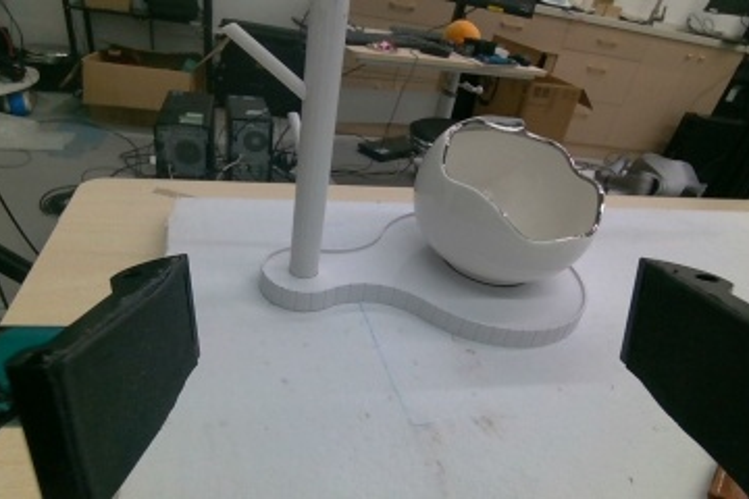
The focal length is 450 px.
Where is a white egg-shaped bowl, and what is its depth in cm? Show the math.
Position in the image: (481, 206)
Edge pixels: (438, 139), (566, 267)
Apparent size = sqrt((566 - 438)^2 + (267 - 139)^2) = 181 px
Real size ≈ 12.4 cm
Distance = focal length * real size / apparent size = 450 * 12.4 / 181 = 30.8 cm
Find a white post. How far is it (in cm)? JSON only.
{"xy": [311, 206], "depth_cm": 28.4}
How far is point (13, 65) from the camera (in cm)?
226.3
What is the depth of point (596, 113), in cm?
282.8
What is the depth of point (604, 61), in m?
2.646
